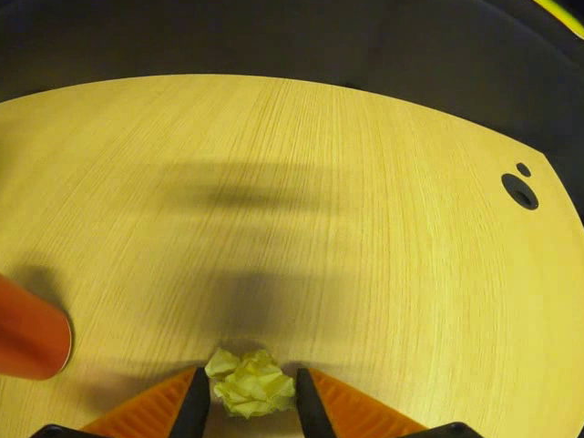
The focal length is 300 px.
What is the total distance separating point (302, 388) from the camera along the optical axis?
0.118 metres

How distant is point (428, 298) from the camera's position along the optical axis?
0.181 metres

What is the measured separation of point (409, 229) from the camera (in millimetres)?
215

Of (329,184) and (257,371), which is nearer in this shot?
(257,371)

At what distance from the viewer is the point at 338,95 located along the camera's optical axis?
13.23 inches

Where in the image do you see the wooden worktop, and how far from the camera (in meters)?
(364, 263), 0.191 meters

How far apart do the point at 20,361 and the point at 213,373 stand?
10.7 centimetres

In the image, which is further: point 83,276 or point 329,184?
point 329,184

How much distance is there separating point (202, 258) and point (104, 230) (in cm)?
8.2

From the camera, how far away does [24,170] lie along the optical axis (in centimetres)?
21.3

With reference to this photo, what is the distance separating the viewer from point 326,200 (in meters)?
0.221

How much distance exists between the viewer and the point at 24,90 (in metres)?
0.316

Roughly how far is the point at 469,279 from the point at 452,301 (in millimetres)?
32

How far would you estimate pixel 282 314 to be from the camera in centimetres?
16.2

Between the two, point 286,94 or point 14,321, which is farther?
point 286,94

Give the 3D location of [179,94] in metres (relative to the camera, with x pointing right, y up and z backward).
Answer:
(-0.130, 0.180, -0.310)

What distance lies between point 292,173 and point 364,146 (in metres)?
0.091

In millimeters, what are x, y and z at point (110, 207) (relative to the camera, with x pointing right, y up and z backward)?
(-139, 14, -194)

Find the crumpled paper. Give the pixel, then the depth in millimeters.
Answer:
[251,383], 118 millimeters
